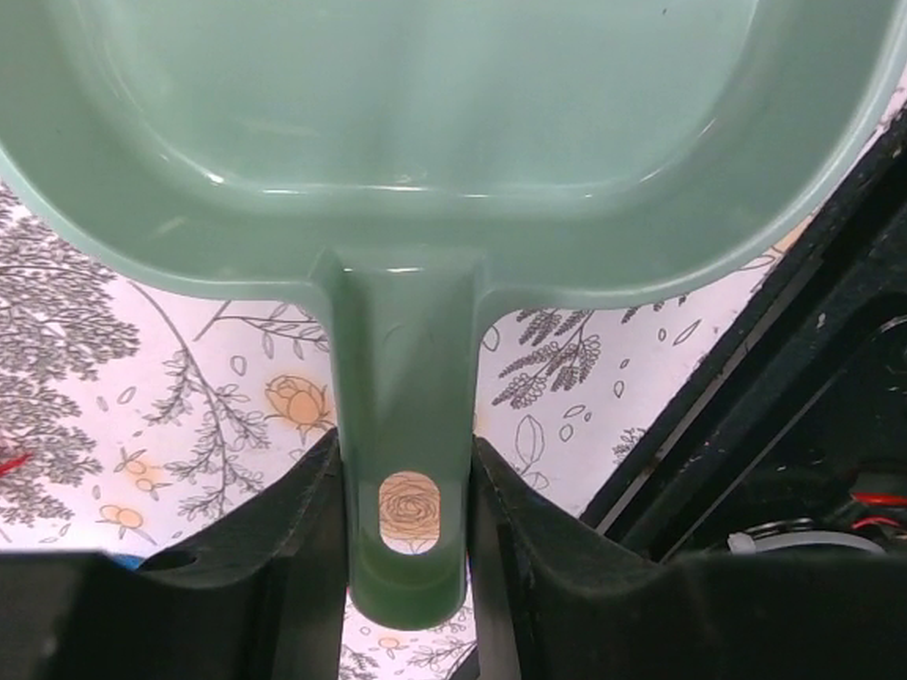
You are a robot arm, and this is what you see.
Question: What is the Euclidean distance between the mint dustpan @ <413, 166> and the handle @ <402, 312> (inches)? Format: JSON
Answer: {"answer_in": 1.4}

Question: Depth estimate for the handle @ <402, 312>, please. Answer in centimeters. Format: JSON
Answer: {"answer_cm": 10.5}

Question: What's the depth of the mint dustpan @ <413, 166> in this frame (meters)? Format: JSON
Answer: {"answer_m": 0.122}

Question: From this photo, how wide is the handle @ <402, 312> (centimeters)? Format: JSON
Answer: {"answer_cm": 2.4}

